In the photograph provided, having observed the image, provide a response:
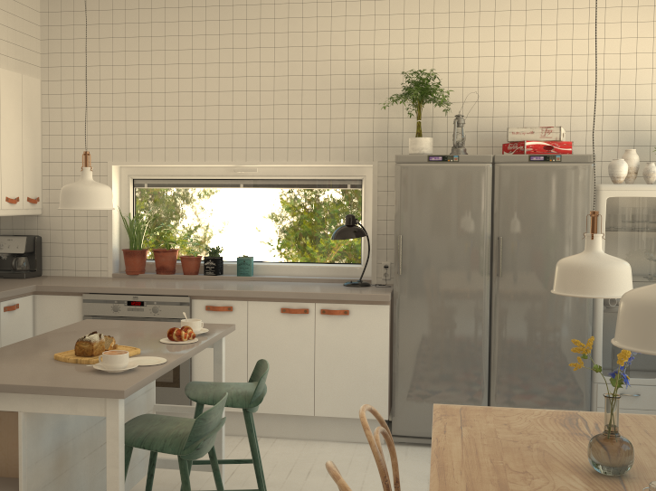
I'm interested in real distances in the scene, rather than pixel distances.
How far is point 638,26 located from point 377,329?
2489 mm

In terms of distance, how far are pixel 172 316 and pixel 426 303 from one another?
1568 mm

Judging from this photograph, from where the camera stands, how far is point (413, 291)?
4.82 m

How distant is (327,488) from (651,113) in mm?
3042

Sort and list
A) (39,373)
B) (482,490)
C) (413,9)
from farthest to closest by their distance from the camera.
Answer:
(413,9), (39,373), (482,490)

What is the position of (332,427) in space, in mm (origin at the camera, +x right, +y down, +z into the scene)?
(27, 1118, 4949)

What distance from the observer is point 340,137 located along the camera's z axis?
17.6 feet

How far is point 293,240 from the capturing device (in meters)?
5.61

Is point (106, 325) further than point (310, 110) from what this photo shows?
No

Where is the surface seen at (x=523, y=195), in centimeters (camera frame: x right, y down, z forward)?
(113, -29, 470)

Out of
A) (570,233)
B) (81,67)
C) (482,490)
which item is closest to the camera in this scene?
(482,490)

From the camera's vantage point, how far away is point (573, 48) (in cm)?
511

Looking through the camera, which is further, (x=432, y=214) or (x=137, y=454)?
(x=432, y=214)

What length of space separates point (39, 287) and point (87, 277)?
1.82ft

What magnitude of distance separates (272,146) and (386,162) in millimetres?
777

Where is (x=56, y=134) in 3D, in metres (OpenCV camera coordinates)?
(-1.93, -0.79, 5.63)

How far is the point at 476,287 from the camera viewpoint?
4766 millimetres

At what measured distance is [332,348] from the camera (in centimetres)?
487

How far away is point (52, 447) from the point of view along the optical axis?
2.92 meters

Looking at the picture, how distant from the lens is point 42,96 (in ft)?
18.5

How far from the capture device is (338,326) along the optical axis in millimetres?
4854

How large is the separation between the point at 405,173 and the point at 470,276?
72 centimetres
